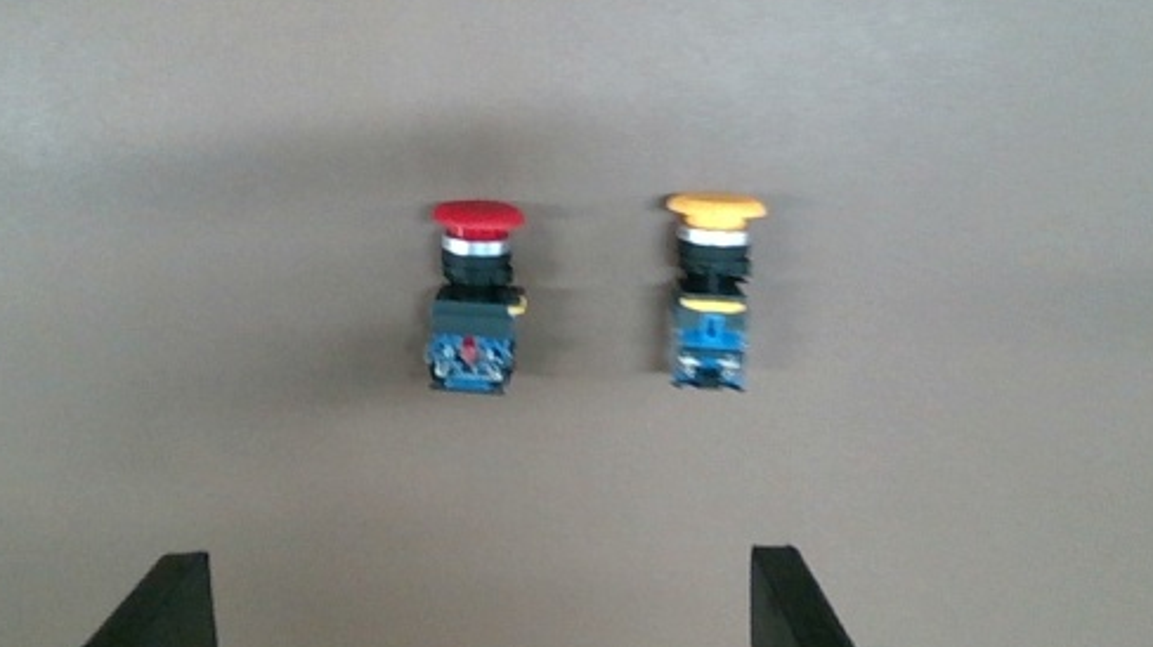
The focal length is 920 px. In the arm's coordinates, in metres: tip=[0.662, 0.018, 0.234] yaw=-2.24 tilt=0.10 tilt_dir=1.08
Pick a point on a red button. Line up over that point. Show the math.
Red button: pixel (473, 296)
Spot straight below the gripper: (564, 297)
Gap right in the image ≈ -0.036 m
Gap up in the image ≈ 0.006 m
Image right, in the arm's axes = (cos(yaw), sin(yaw)) = (cos(-2.24), sin(-2.24)) = (-0.620, -0.784)
Image up, in the arm's axes = (-sin(yaw), cos(yaw)) = (0.784, -0.620)
Move = gap right × image right + gap up × image up = -0.036 × (-0.620, -0.784) + 0.006 × (0.784, -0.620) = (0.027, 0.025) m
New position = tip + move = (0.662, 0.018) + (0.027, 0.025) = (0.689, 0.043) m
Length of the move = √(0.027² + 0.025²) = 0.037 m
Lined up before moving (within 0.02 m)? 0.037 ≥ 0.02, so no
